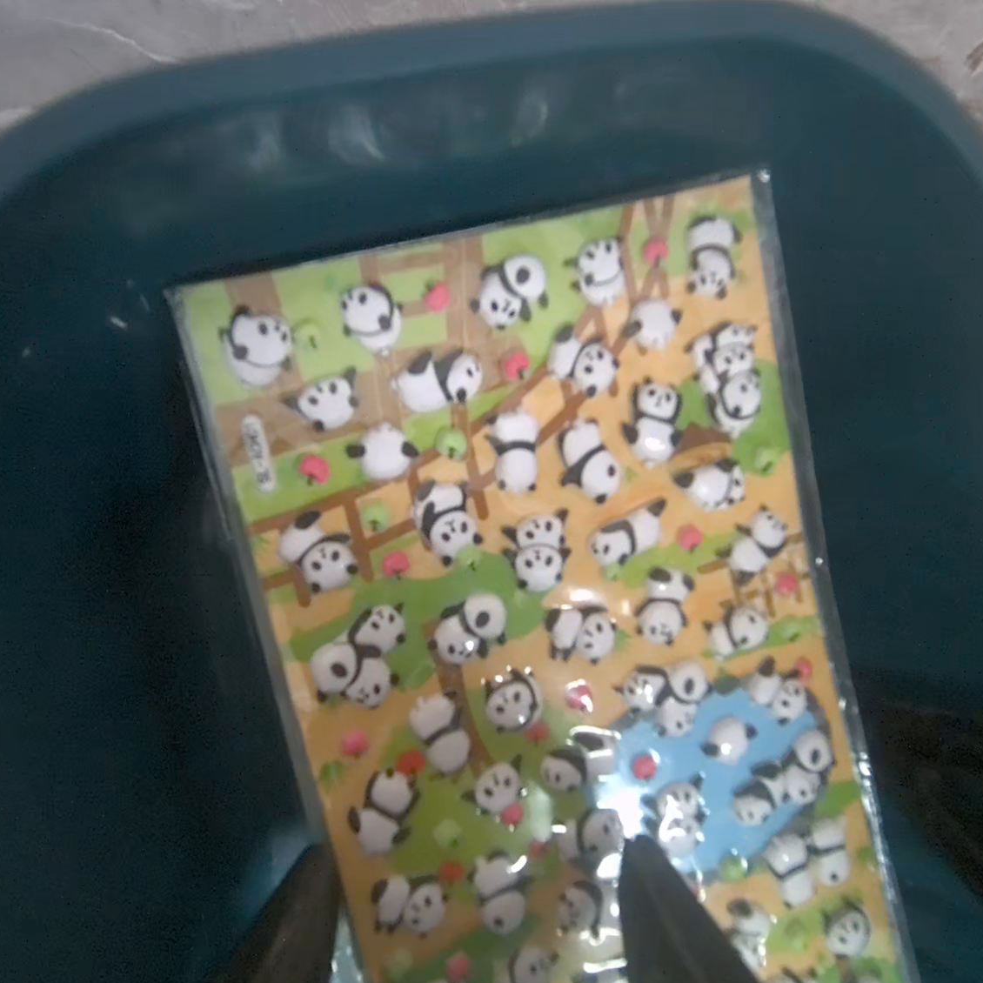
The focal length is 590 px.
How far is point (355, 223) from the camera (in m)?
0.09
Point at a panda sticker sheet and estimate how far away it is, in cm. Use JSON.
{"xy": [515, 487], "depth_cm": 9.3}
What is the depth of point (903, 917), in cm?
10.8
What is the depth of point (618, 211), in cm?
9.5
